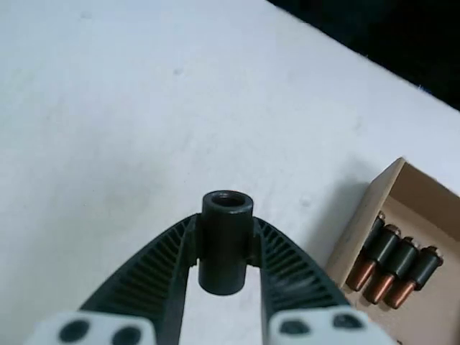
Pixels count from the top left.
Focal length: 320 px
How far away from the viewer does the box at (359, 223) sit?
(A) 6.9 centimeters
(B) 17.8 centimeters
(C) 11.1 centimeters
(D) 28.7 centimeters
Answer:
D
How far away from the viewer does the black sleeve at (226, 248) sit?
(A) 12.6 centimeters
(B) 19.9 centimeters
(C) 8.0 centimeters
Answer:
A
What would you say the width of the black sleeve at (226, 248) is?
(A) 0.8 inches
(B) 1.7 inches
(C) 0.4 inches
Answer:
A
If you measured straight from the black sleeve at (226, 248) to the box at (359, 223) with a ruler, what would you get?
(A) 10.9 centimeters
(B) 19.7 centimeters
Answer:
B
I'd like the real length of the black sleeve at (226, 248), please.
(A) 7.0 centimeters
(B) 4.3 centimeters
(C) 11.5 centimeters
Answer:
B
